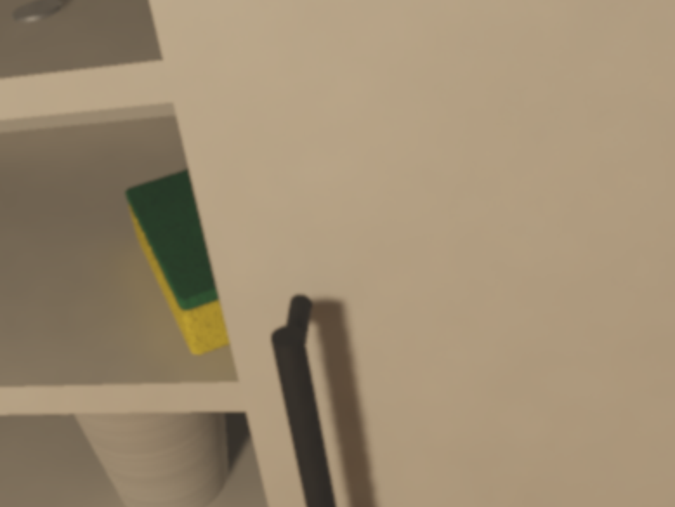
(1) Tell me how far into the scene point (x=436, y=33) sits, measured from the camera.
(A) 28.8 cm
(B) 15.7 cm
(C) 8.5 cm
(D) 4.7 cm
Solution: (A)
(2) Please compare the coin located at (x=37, y=9) and point (x=212, y=80) and say which is nearer to the camera.
(A) point (x=212, y=80)
(B) the coin located at (x=37, y=9)
Solution: (A)
(3) delta depth point (x=163, y=471) vs point (x=575, y=410)?
(A) 12.9 cm
(B) 20.0 cm
Solution: (A)
(4) Looking at this photo, what's the depth of point (x=7, y=171)?
(A) 236.7 cm
(B) 116.7 cm
(C) 57.5 cm
Solution: (C)
(5) Depth reading at point (x=39, y=77)?
(A) 67.5 cm
(B) 32.0 cm
Solution: (B)
(6) Depth estimate for point (x=278, y=80), please.
(A) 29.9 cm
(B) 13.8 cm
(C) 65.0 cm
Solution: (A)
(7) How far from the coin located at (x=37, y=9) is point (x=39, y=77)?
(A) 2.9 cm
(B) 4.4 cm
(C) 10.5 cm
(D) 6.8 cm
Solution: (D)
